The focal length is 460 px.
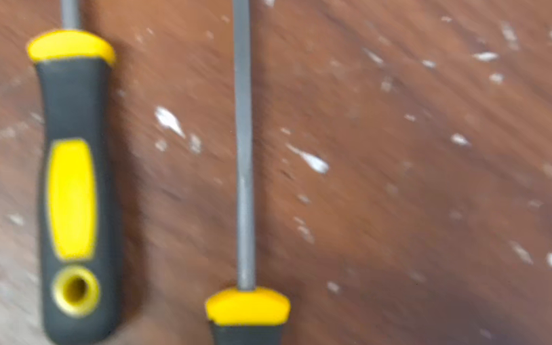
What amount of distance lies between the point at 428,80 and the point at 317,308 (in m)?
0.061

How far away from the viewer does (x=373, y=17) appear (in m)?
0.123

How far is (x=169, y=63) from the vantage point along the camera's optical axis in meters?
0.112

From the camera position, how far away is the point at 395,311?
11.5 centimetres

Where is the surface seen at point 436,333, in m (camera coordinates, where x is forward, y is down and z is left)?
(0.116, 0.036, -0.038)

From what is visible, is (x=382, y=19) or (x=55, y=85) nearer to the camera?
(x=55, y=85)

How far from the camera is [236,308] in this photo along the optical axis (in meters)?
0.099

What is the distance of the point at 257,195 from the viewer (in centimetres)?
11.2

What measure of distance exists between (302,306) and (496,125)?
0.067 m

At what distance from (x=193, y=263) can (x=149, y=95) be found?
0.130 ft

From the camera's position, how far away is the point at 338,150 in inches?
4.62

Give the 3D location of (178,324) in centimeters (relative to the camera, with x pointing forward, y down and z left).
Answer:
(10.4, 3.3, 2.3)

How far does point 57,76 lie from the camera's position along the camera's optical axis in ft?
0.311

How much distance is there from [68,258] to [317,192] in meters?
0.059

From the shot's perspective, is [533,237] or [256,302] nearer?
[256,302]

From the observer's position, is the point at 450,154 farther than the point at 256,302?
Yes

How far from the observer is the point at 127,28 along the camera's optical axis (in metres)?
0.111

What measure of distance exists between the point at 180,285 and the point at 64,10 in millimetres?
68

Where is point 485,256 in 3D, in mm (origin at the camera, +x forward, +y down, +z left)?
(121, 19, -51)

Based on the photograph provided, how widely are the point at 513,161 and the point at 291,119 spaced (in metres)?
0.058

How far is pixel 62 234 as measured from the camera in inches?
3.53
